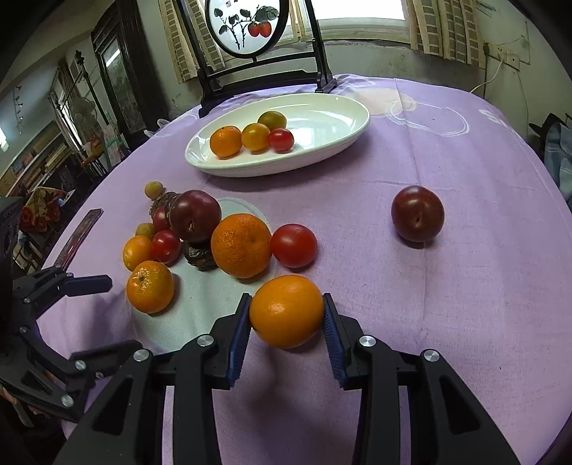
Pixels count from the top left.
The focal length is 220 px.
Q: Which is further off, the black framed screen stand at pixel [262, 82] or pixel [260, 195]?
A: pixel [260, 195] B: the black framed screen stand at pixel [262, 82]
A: B
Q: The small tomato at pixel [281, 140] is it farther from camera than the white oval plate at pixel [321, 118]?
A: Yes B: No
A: B
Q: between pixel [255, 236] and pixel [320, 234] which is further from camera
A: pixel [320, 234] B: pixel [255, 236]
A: A
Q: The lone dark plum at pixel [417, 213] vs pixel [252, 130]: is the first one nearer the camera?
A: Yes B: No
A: A
